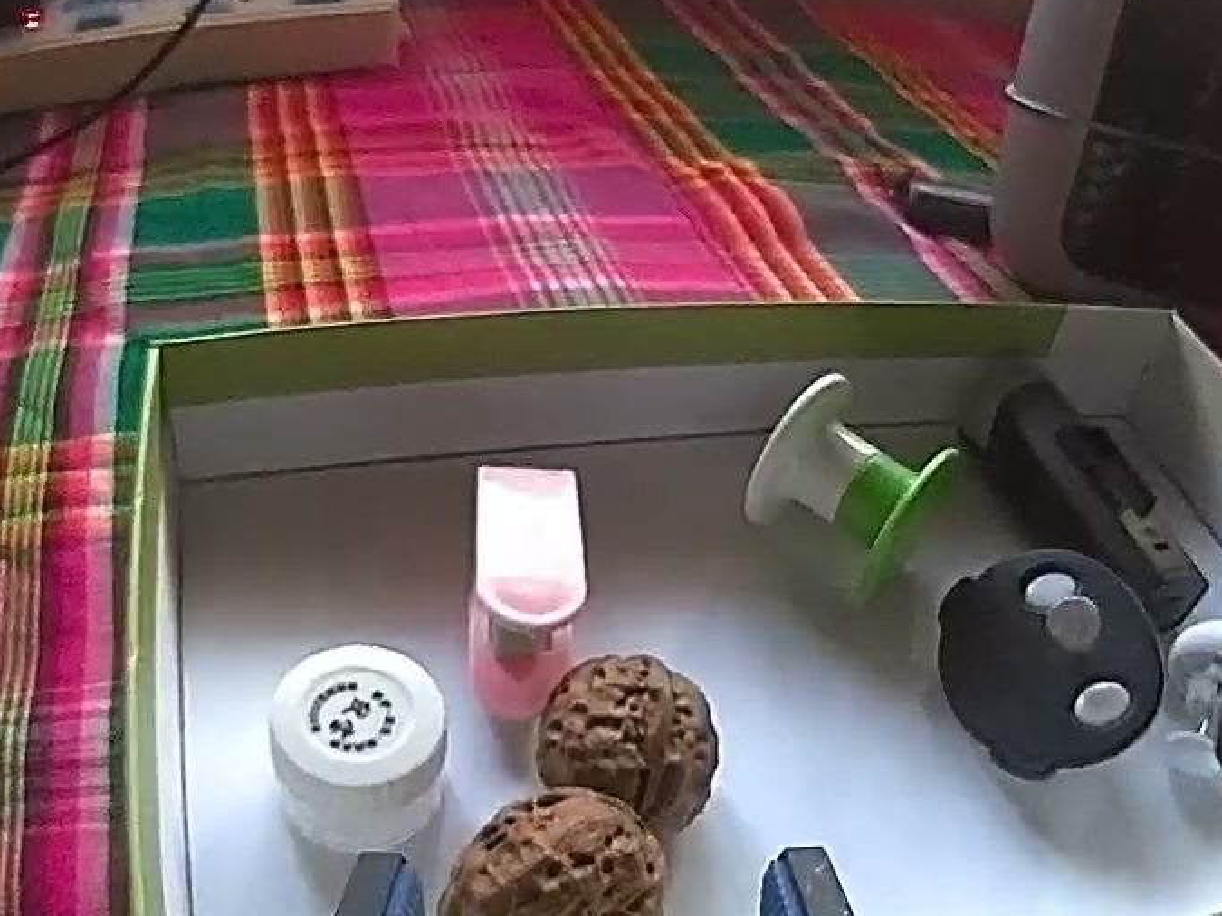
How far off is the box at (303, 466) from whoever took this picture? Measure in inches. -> 8.7 in
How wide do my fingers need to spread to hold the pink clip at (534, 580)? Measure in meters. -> 0.018 m
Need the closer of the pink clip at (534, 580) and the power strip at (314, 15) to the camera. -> The pink clip
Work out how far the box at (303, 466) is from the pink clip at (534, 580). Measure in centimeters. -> 7.0 cm
